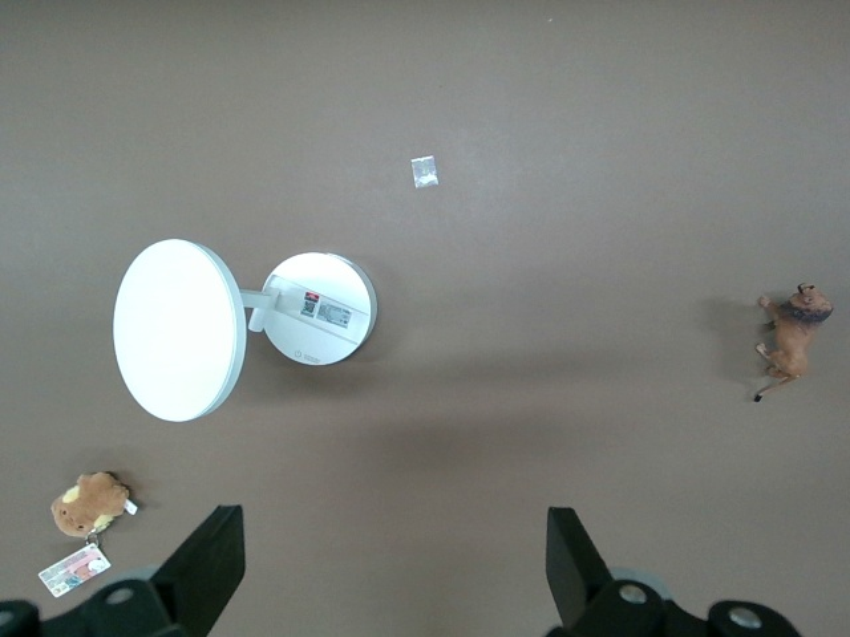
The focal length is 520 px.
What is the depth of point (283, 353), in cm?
57.4
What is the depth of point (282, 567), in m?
0.609
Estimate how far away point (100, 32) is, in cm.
54.1
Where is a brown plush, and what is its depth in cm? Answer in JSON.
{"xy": [89, 504], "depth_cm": 57.8}
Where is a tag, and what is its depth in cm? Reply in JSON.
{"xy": [86, 563], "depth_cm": 61.8}
